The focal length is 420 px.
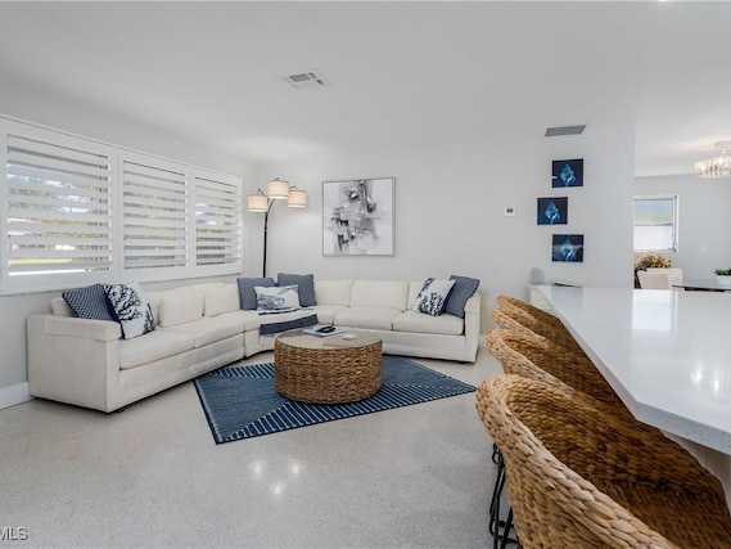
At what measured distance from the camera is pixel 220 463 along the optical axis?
2.33m

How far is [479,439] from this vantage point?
2690 mm

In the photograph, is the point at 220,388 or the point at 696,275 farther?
the point at 696,275

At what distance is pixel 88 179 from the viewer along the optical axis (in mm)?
3781

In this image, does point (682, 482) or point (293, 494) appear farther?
point (293, 494)

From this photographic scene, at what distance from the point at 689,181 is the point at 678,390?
8.31 m

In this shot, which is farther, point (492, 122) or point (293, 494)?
point (492, 122)

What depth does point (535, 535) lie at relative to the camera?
2.30 ft

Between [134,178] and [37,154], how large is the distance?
0.94m

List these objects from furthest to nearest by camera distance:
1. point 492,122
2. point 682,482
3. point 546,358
1. point 492,122
2. point 546,358
3. point 682,482

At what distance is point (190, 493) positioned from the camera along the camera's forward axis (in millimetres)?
2050

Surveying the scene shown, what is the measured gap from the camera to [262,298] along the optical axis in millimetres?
4960

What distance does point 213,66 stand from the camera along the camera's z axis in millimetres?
2989

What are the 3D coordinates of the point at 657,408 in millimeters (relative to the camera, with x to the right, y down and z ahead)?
(438, 201, 654)

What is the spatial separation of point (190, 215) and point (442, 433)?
12.7 feet

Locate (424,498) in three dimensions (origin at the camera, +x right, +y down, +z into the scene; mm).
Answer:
(282, 1075, 2050)

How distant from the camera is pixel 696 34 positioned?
2.65 meters

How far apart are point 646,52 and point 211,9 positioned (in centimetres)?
277

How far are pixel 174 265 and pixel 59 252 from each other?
133 cm

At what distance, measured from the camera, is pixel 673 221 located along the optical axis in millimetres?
7441

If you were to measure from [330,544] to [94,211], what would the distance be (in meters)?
3.62

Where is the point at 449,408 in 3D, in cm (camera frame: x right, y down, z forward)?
(62, 100, 320)

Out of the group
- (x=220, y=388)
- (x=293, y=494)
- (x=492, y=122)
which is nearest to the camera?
(x=293, y=494)
